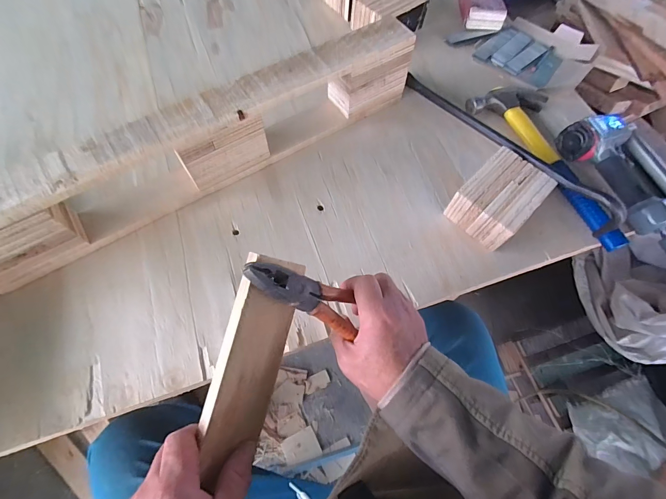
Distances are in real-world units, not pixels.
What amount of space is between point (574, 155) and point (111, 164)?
0.656 meters

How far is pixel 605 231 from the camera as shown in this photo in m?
0.480

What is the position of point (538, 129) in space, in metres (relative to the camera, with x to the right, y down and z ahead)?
(0.350, -0.205, 0.590)

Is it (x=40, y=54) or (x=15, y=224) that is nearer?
(x=15, y=224)

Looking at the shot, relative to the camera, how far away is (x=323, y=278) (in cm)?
47.4

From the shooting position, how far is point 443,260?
49.3cm

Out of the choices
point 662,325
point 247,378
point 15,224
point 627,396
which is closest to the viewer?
point 247,378

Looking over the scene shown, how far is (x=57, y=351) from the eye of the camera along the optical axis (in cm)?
42.7

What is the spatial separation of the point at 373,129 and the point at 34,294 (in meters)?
0.546

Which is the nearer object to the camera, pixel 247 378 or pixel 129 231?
pixel 247 378

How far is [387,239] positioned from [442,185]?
0.134 metres

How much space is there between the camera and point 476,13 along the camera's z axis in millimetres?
675

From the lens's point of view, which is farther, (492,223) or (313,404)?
(313,404)

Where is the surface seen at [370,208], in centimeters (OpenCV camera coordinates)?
(5.7, -6.3, 52.2)

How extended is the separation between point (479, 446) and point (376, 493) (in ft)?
0.467

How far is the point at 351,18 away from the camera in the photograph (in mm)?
693

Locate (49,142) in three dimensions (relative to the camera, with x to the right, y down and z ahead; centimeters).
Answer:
(-46.5, -17.5, 56.7)

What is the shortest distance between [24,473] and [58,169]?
3.210 ft

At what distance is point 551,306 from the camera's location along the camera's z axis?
101.0cm

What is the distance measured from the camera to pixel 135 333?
0.431m

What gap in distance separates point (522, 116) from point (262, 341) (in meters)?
0.557

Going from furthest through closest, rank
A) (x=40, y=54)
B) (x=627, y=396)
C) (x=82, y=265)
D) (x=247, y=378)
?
(x=627, y=396), (x=40, y=54), (x=82, y=265), (x=247, y=378)

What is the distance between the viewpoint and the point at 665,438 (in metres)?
0.835
